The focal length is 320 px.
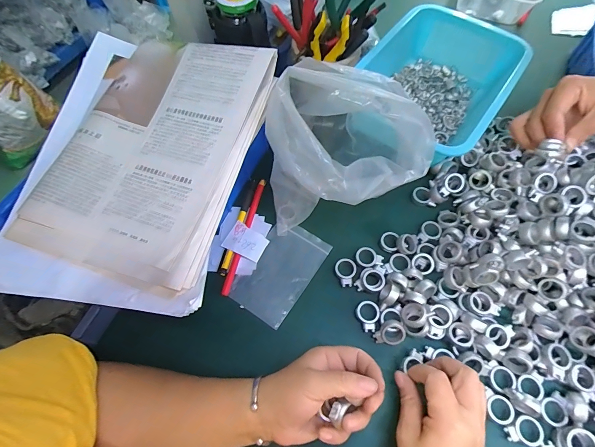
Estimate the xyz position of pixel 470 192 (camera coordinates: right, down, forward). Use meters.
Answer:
(0.230, -0.041, 0.419)

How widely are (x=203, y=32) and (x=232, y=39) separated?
0.160 feet

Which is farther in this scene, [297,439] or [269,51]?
[269,51]

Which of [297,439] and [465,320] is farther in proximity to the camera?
[465,320]

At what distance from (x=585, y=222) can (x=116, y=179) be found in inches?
20.50

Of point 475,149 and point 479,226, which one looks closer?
point 479,226

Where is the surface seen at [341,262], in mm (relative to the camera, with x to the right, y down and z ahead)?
(54, 48, 392)

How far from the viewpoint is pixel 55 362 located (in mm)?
233

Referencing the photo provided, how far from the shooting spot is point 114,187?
0.339 m

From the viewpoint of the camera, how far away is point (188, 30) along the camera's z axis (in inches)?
16.02

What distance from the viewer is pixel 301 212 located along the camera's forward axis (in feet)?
1.369

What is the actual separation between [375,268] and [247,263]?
0.159 meters

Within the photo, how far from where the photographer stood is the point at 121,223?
1.058ft

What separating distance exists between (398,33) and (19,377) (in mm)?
587

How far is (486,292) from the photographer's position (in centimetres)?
36.5

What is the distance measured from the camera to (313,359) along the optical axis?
297 mm

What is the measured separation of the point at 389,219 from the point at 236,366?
265 millimetres

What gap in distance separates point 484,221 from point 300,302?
24.4 centimetres

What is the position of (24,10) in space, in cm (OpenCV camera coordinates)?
(-130.4, -101.6, 150.7)

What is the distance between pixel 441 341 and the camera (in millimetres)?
350

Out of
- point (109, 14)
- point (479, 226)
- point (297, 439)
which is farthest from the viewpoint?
point (109, 14)

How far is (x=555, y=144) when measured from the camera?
0.303m

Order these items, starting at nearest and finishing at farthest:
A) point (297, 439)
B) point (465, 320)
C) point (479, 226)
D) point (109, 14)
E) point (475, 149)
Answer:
point (297, 439), point (465, 320), point (479, 226), point (475, 149), point (109, 14)
